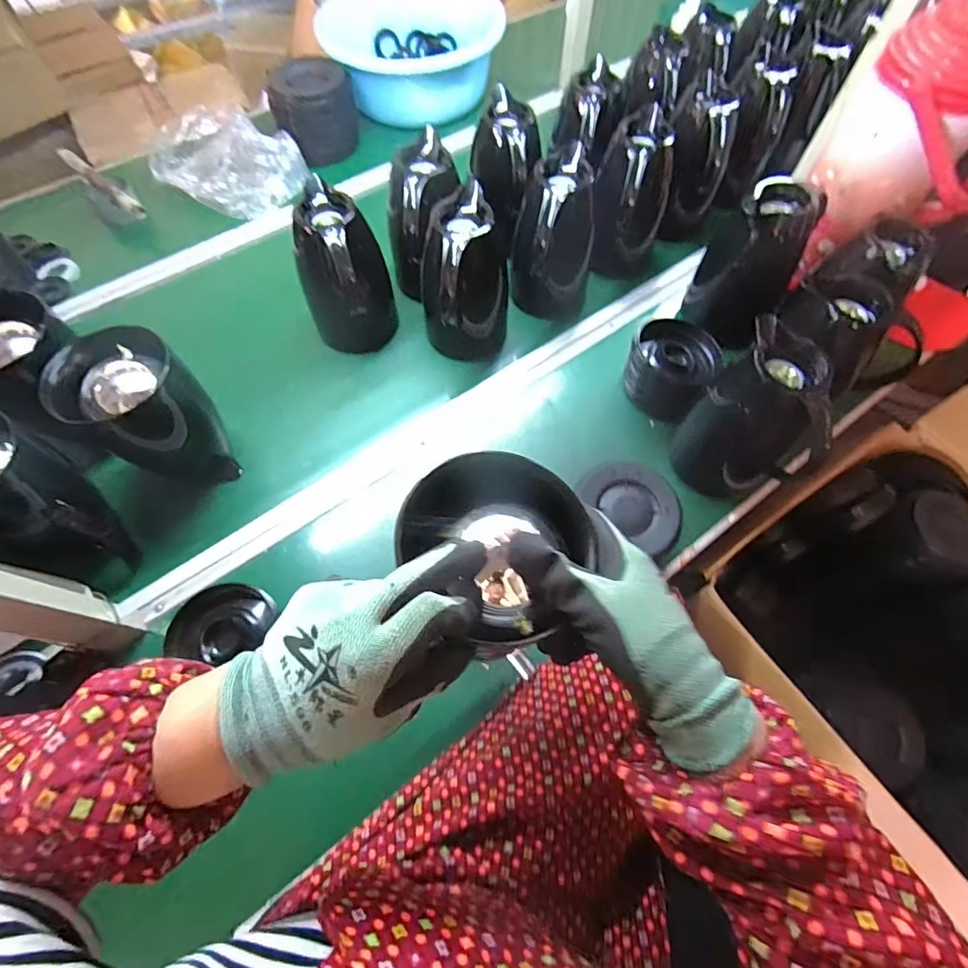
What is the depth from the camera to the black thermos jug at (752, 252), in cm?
66.9
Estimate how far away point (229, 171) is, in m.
0.861
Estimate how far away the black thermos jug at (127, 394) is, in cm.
59.2
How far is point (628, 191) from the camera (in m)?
0.692
